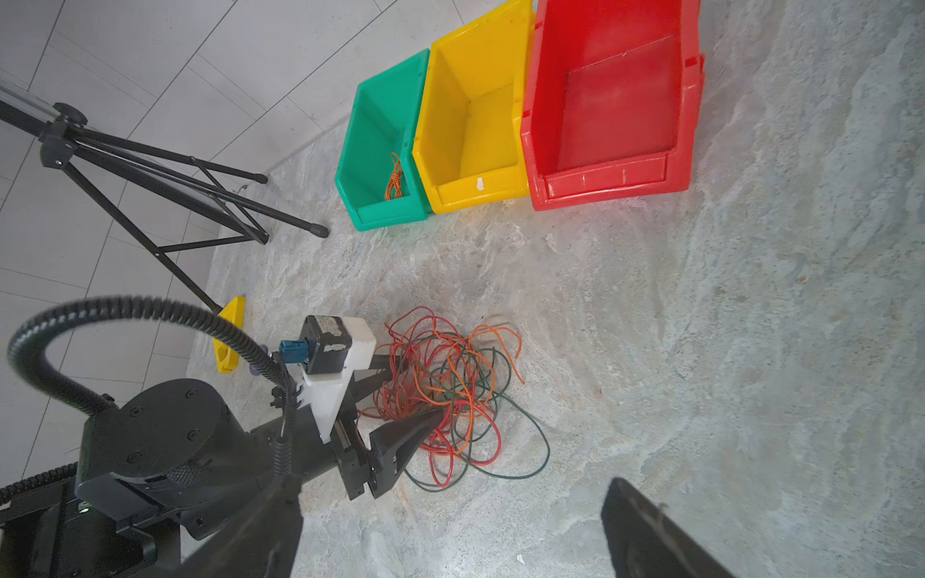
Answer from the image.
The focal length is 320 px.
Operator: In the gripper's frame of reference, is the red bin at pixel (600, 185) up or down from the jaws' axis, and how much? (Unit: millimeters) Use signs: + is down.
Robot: -50
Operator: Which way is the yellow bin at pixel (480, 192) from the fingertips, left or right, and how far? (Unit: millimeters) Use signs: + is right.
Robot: 31
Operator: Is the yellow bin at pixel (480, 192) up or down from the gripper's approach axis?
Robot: up
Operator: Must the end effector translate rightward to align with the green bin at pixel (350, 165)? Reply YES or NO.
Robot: NO.
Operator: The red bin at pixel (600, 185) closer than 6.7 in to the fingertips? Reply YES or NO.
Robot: NO.
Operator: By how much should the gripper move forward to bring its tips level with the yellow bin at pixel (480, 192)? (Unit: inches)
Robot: 11.7
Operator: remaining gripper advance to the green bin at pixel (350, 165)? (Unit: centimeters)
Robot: 39.6
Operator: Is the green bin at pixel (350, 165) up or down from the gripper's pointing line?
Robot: up
